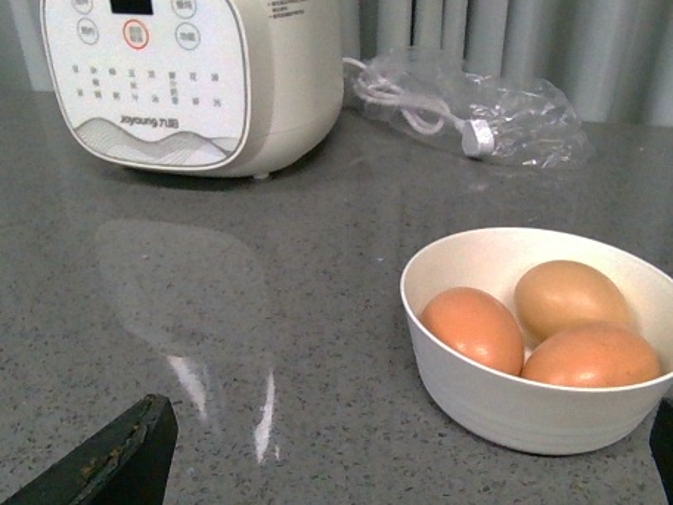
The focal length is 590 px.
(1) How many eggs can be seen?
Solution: There are three eggs.
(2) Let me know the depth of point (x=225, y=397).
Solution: 25.4 centimetres
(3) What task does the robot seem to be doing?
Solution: Handling eggs in a bowl
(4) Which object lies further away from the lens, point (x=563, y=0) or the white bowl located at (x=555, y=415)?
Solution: point (x=563, y=0)
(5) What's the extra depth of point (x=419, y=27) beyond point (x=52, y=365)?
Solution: 34.2 centimetres
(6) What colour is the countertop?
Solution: The countertop is grey with small speckles.
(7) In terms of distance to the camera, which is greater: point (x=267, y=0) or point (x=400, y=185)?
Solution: point (x=400, y=185)
